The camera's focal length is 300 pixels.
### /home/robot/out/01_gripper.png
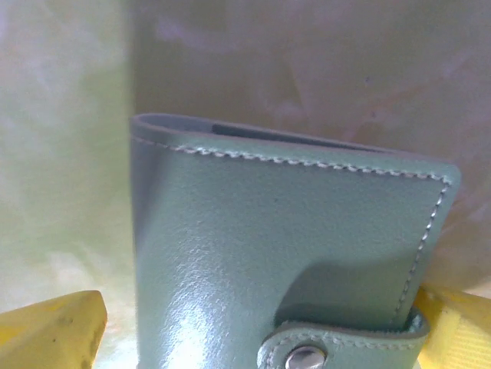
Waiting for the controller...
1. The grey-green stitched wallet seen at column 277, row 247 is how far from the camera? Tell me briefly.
It's roughly 67 millimeters from the lens.
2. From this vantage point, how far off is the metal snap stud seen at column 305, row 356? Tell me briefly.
The depth is 70 millimeters.
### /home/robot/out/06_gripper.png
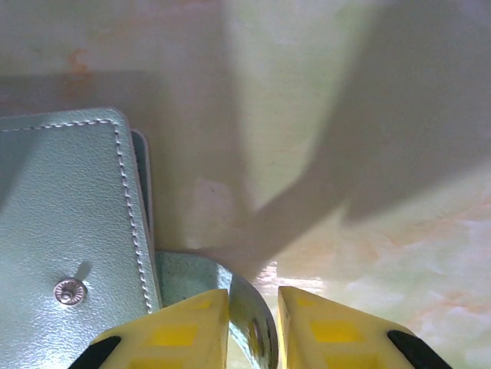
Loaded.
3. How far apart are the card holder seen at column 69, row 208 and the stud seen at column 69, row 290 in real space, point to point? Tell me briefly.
About 26 millimeters apart.
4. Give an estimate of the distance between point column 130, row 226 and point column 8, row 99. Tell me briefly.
That's roughly 58 millimeters.
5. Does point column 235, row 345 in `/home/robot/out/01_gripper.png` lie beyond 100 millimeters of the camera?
no
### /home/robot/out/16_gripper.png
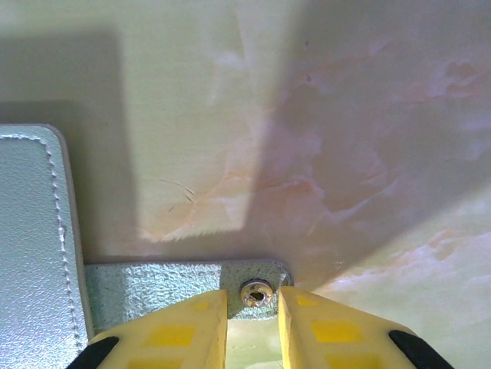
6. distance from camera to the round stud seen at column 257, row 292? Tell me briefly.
I'd say 92 millimeters.
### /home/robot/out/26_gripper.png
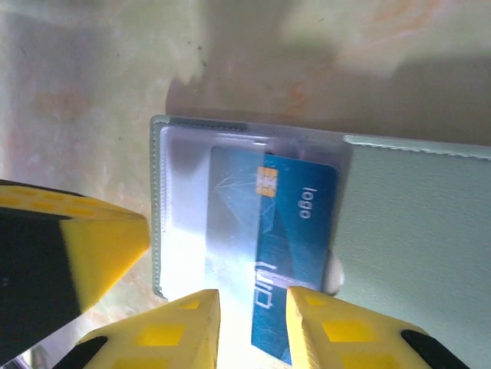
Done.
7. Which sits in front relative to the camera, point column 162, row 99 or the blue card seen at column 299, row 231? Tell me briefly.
The blue card seen at column 299, row 231 is in front.
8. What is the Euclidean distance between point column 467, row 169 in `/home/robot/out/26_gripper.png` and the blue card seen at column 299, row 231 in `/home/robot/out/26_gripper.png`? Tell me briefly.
Around 56 millimeters.
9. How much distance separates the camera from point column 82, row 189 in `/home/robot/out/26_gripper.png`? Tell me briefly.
Roughly 221 millimeters.
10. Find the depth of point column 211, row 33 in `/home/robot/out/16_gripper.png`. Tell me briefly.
I'd say 76 millimeters.
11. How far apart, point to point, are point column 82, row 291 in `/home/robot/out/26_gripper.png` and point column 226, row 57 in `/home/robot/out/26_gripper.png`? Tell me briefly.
The distance is about 109 millimeters.
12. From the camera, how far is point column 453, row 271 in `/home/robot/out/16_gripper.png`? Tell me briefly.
Close to 96 millimeters.
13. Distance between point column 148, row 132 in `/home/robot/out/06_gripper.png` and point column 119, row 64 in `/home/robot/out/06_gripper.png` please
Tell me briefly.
roughly 21 millimeters
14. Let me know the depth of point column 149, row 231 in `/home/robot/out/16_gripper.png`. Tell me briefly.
Maybe 88 millimeters.
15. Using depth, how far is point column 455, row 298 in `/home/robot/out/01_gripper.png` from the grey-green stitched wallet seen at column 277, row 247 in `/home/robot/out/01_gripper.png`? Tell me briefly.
Around 52 millimeters, point to point.
